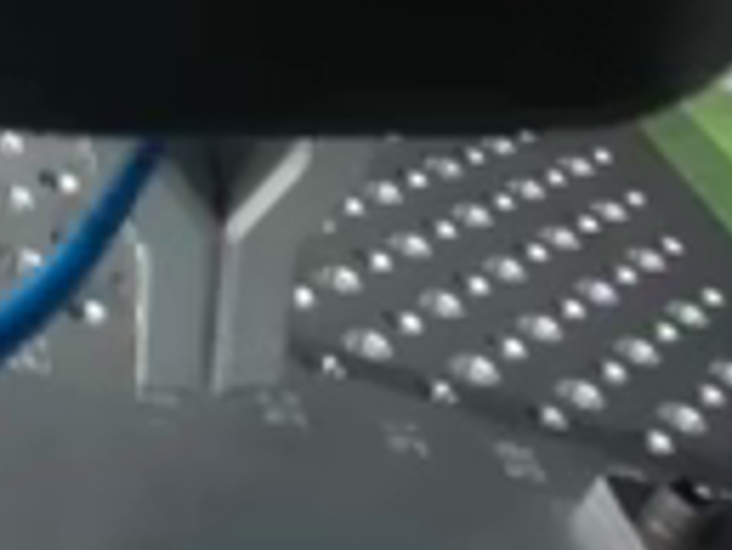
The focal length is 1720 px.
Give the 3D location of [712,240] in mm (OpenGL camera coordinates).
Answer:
(74, 8, -393)

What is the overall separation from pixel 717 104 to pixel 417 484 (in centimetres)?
25.6

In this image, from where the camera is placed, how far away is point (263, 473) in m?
0.241

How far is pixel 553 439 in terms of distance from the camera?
0.284 meters

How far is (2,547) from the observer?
0.666ft

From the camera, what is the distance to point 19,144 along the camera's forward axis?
29.7cm

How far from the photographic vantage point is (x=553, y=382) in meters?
0.301

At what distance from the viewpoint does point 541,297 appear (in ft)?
1.083

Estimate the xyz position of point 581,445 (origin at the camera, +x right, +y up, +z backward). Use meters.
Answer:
(0.034, -0.027, -0.287)

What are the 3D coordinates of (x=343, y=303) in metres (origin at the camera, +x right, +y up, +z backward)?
(-0.004, -0.005, -0.295)

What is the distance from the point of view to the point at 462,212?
35.4 cm

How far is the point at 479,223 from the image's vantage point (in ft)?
1.154

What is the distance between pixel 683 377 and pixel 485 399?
0.177ft

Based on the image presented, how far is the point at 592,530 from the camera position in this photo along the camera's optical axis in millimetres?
264
